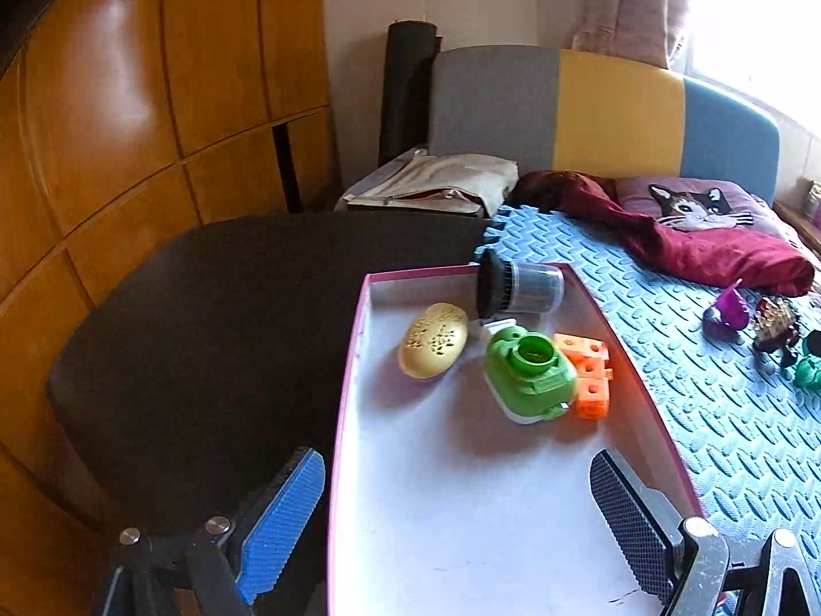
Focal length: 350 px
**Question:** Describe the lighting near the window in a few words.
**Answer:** Very bright, overexposed daylight

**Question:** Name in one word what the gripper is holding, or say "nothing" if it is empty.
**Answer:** Nothing

**Question:** Find the true width of the yellow oval case at <434, 340>. [millimetres] A rough figure will do.
**Answer:** 42

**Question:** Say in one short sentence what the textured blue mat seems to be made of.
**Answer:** It seems to be made of foam.

